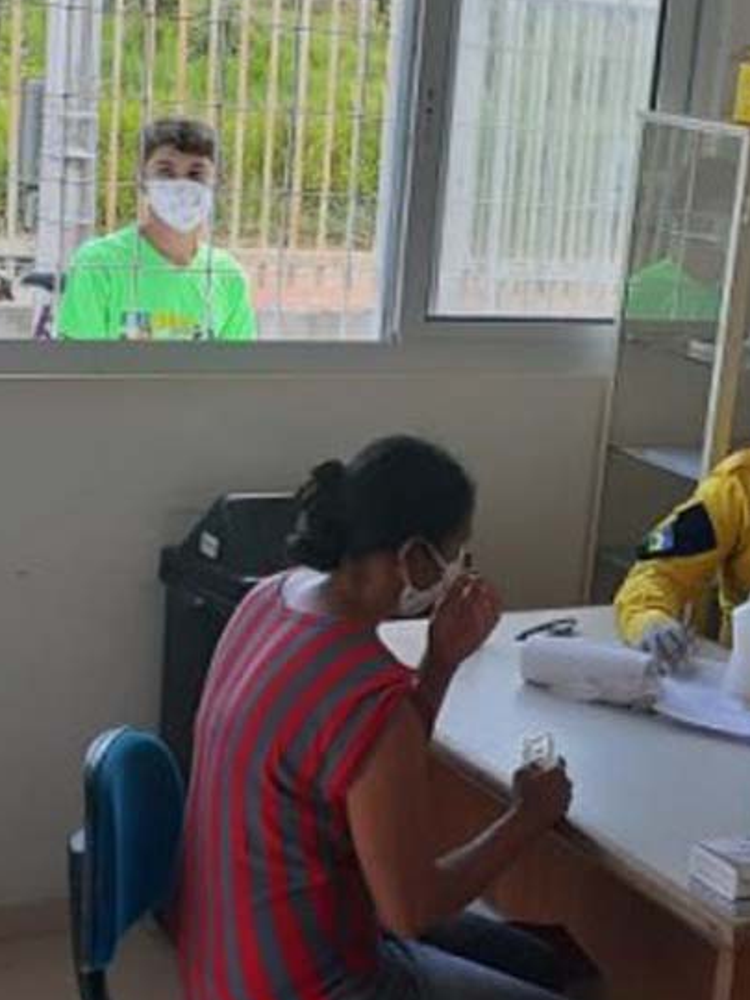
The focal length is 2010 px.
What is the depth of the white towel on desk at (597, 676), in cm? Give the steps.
Edge pixels: (519, 660), (659, 680)
Real span: about 19.9 cm
Span in pixels = sqrt((659 - 519)^2 + (680 - 660)^2) = 141 px
Depth = focal length * real span / span in pixels = 2010 * 19.9 / 141 = 283.7 cm
